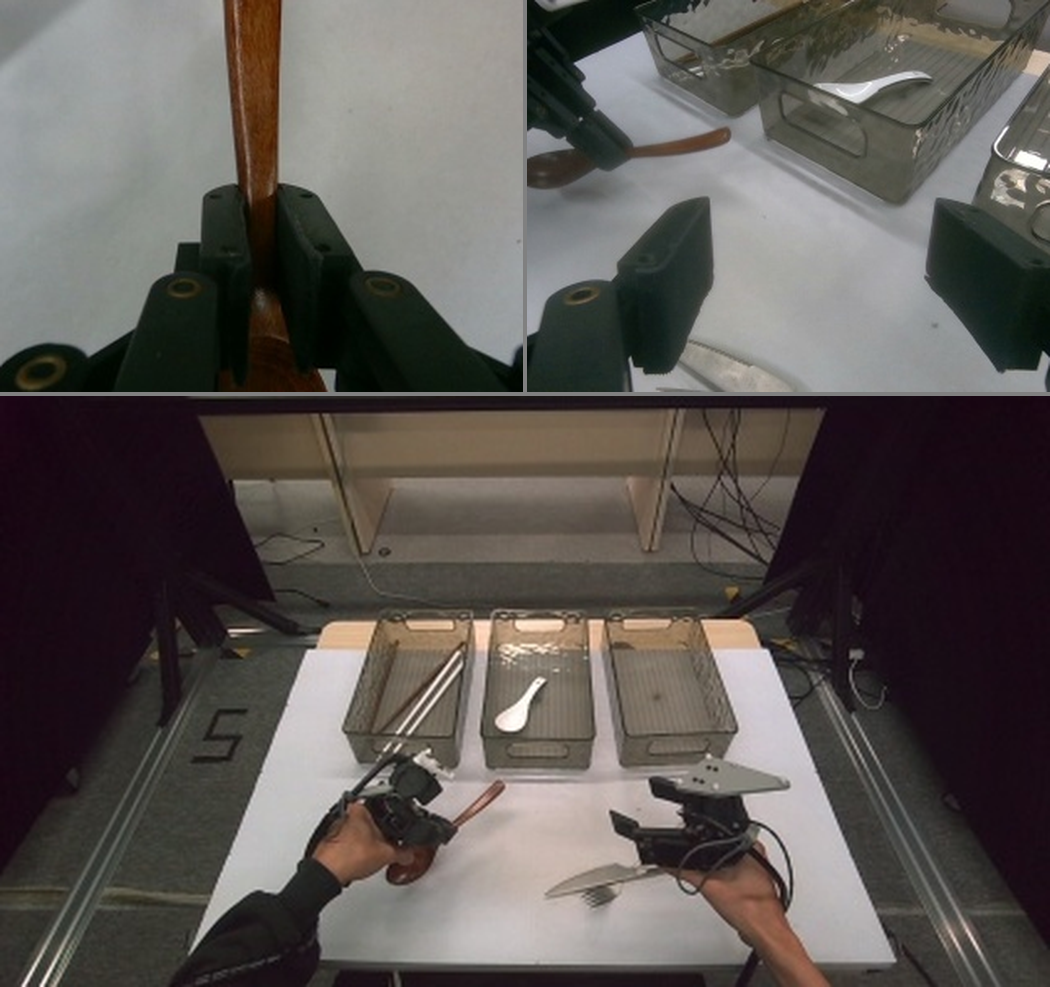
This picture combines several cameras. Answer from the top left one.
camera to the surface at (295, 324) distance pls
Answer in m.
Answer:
0.082 m or so.
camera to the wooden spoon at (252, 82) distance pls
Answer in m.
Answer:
0.089 m or so.
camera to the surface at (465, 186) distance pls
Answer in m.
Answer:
0.161 m or so.
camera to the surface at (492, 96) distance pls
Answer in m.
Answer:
0.169 m or so.
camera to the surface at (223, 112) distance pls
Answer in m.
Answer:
0.146 m or so.
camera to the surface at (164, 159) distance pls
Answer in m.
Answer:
0.140 m or so.
